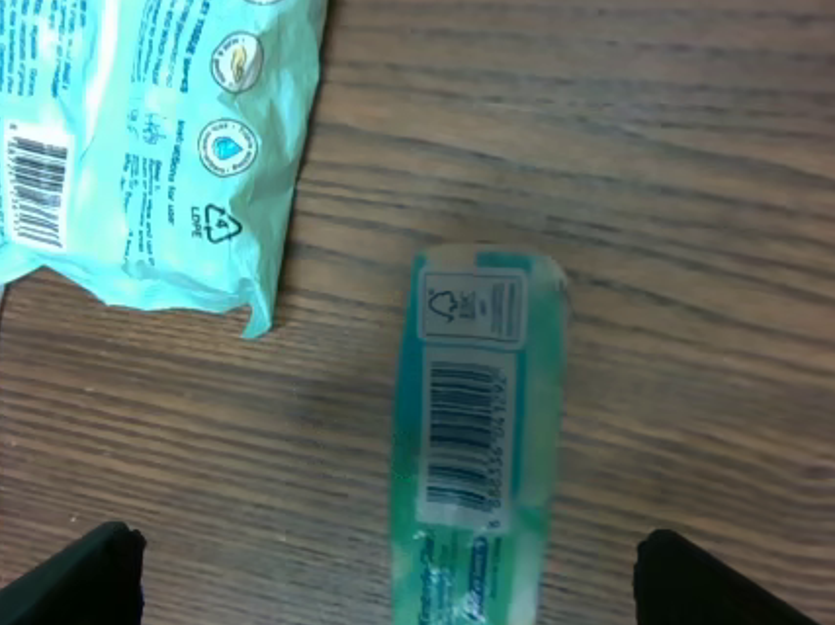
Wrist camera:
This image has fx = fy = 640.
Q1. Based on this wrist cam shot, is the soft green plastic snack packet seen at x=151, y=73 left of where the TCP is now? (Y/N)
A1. Y

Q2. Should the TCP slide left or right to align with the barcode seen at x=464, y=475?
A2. Right

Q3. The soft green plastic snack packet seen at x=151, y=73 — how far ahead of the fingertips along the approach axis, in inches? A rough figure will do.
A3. 3 in

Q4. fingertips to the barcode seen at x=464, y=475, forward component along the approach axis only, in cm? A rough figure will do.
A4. 2 cm

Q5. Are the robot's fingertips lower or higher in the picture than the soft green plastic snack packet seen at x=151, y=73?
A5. Lower

